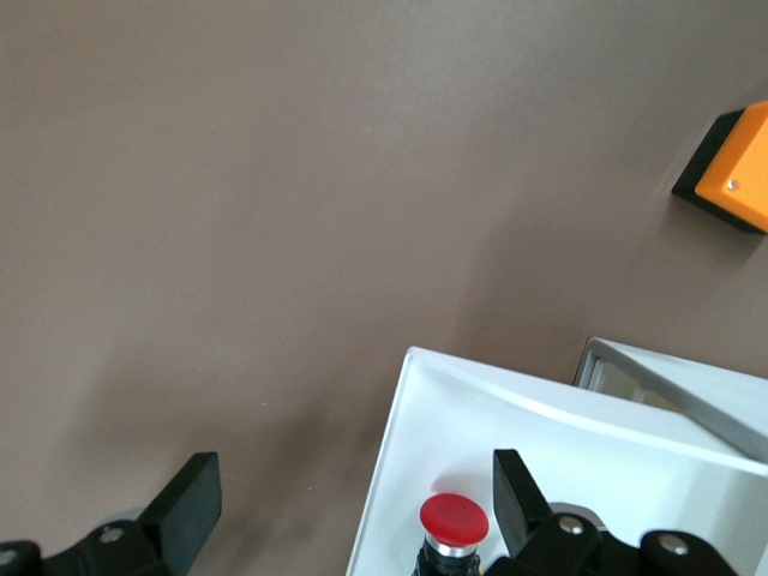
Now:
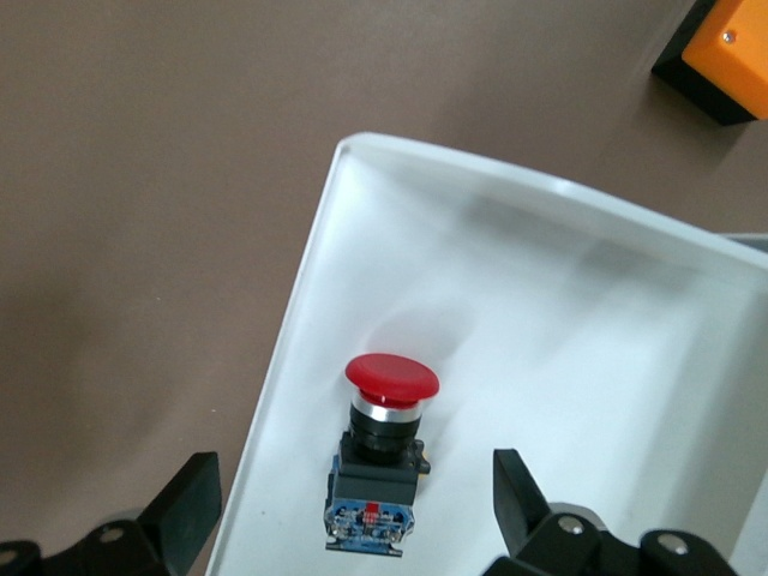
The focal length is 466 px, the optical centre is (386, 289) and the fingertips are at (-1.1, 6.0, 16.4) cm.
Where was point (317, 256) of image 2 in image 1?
[395, 427]
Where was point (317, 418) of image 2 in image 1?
[399, 538]
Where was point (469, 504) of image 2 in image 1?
out of view
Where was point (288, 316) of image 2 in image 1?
[376, 469]
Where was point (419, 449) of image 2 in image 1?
[476, 564]
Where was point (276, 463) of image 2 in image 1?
[372, 569]
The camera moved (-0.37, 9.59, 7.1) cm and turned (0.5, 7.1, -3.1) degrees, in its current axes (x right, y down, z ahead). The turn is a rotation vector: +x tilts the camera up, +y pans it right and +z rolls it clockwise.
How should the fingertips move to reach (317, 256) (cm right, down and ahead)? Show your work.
Same point in image 1: (395, 427)
Lens distortion: small
Without the rotation = (395, 427) rotated by (-0.5, -7.1, 3.1) degrees = (329, 431)
Shift in y = 431 - 256 = 175 px
Pixels from centre = 431 - 289 = 142 px
Depth = (focal length * move down - pixels from centre * move ahead) / shift = (466 * 9.59 - 142 * 7.1) / 175 = (4468.94 - 1008.2) / 175 = 3460.74 / 175 = 19.8 cm
Right of the camera = (x - centre x) * depth / focal length = (317 - 386) * 19.8 / 466 = -2.9 cm
Down from the camera = (y - centre y) * depth / focal length = (256 - 289) * 19.8 / 466 = -1.4 cm
From the fingertips = (right, down, depth) - fingertips = (-2.9, -1.4, 19.8) - (-1.1, 6.0, 16.4) = (-1.8, -7.4, 3.4) cm
Would the fingertips close on that exact spot? no
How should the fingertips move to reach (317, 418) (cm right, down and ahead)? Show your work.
Same point in image 1: (399, 538)
Lens distortion: small
Without the rotation = (399, 538) rotated by (-0.5, -7.1, 3.1) degrees = (327, 544)
Shift in y = 544 - 418 = 126 px
Pixels from centre = 544 - 289 = 255 px
Depth = (focal length * move down - pixels from centre * move ahead) / shift = (466 * 9.59 - 255 * 7.1) / 126 = (4468.94 - 1810.5) / 126 = 2658.44 / 126 = 21.1 cm
Right of the camera = (x - centre x) * depth / focal length = (317 - 386) * 21.1 / 466 = -3.1 cm
Down from the camera = (y - centre y) * depth / focal length = (418 - 289) * 21.1 / 466 = 5.8 cm
From the fingertips = (right, down, depth) - fingertips = (-3.1, 5.8, 21.1) - (-1.1, 6.0, 16.4) = (-2.0, -0.2, 4.7) cm
Would the fingertips close on that exact spot? no
